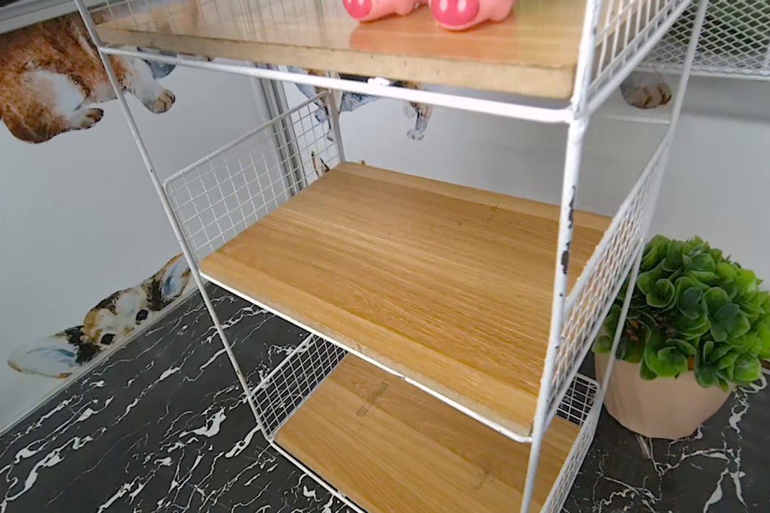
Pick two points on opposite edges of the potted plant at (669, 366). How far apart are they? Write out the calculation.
Actual span ~ 17.7 cm
Edges: (630, 428), (735, 263)
Span in the image = sqrt((735 - 630)**2 + (428 - 263)**2) = 196 px
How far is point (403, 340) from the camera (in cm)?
28.8
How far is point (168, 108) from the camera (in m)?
0.72
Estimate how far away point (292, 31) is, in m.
0.21
